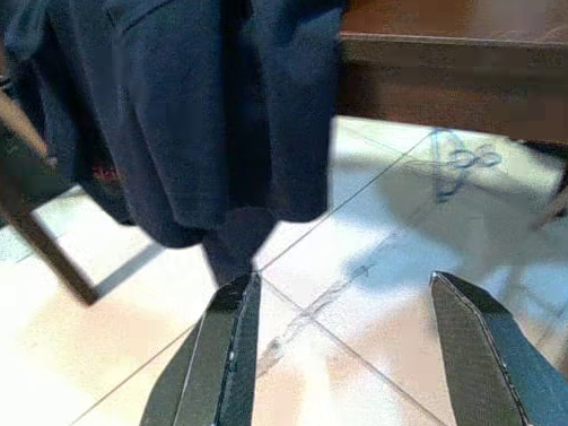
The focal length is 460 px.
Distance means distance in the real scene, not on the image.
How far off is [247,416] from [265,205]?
0.764 feet

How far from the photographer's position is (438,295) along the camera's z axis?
0.355 ft

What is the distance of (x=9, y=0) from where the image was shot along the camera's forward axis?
38.9cm

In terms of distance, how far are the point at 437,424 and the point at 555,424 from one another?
2.507 ft

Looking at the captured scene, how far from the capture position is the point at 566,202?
37.31 inches

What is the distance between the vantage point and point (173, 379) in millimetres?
78

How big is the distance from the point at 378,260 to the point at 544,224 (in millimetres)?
376

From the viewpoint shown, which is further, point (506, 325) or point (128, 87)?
point (128, 87)

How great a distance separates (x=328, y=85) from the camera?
0.817 feet

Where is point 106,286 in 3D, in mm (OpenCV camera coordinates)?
(-406, 169, 1073)

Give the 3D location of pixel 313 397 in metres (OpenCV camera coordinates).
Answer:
(0.052, 0.325, 0.800)

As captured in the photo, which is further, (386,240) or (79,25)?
(386,240)

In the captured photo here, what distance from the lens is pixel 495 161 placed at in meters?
1.15

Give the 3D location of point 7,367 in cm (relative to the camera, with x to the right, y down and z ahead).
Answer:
(-56.6, 31.8, 96.5)

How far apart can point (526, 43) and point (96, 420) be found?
0.90 m

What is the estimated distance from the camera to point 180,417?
0.231 ft

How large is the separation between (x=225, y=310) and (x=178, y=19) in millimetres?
201

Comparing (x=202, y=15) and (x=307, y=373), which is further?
(x=307, y=373)

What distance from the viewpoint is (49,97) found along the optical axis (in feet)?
1.25

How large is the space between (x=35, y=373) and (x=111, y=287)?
22.3 centimetres

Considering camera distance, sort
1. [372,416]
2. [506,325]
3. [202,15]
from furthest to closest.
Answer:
[372,416]
[202,15]
[506,325]

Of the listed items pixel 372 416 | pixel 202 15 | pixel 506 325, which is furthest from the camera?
pixel 372 416

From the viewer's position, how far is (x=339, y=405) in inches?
30.77
